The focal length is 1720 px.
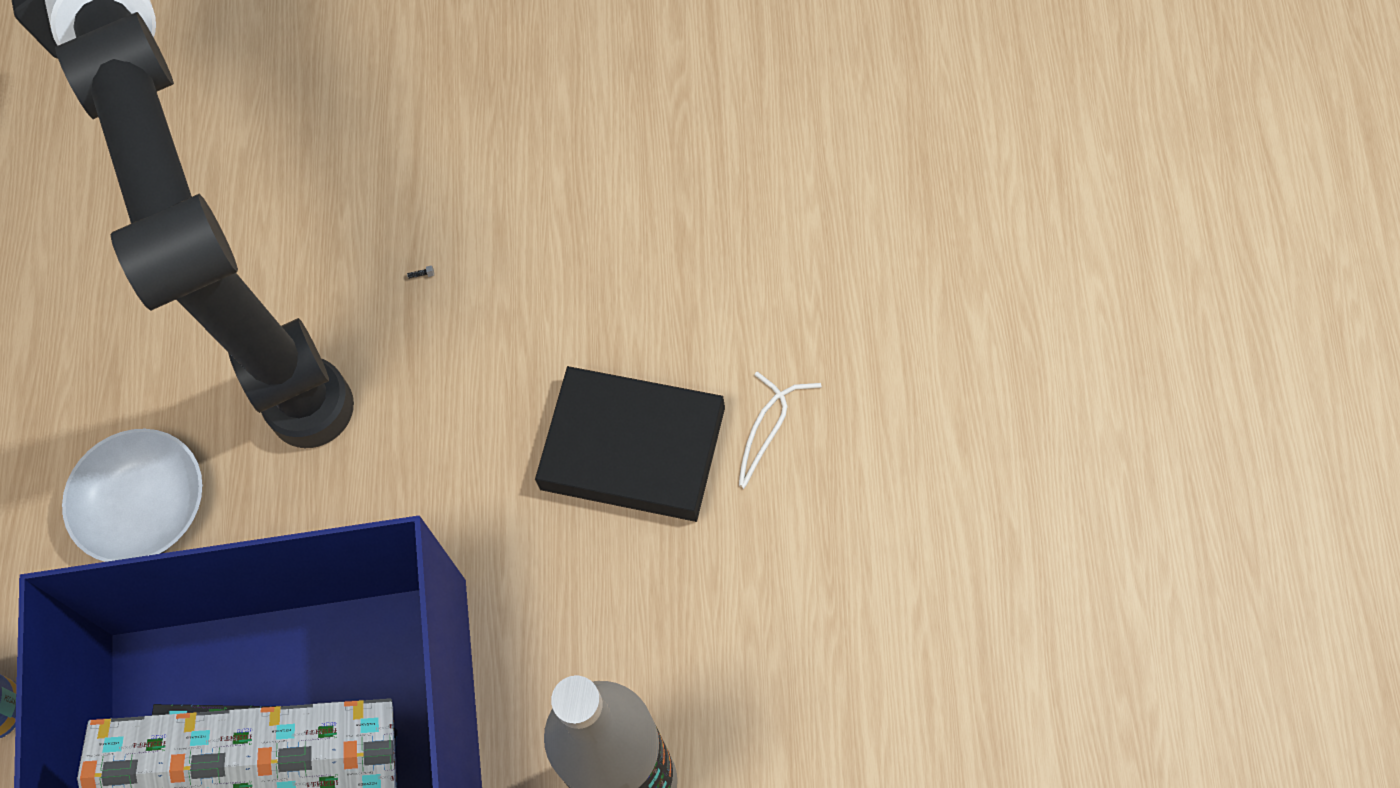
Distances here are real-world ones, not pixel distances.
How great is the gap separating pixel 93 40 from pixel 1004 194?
2.512ft

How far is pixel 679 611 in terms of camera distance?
139.8cm

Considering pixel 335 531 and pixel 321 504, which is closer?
pixel 335 531

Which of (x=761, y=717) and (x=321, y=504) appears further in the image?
(x=321, y=504)

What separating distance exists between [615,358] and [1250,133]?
59.7cm

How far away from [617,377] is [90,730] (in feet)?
1.643

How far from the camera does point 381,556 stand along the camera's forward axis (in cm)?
132.7

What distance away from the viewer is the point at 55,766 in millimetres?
1274

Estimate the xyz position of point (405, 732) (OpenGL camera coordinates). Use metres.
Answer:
(-0.235, -0.270, -1.373)

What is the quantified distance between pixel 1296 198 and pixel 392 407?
0.806 m

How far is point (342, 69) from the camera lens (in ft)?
5.321

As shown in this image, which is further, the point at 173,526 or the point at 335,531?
the point at 173,526

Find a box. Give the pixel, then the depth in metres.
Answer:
[631,443], 1.425 metres

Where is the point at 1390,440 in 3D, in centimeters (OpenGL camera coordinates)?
(56.6, -3.8, -140.8)

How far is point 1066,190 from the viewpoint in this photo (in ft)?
4.977

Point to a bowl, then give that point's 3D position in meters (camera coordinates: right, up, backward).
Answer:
(132, 495), at (-0.485, -0.087, -1.468)

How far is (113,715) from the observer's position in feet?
4.582

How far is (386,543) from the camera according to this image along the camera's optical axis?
130.1 centimetres

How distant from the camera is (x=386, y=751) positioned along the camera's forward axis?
119.4 cm
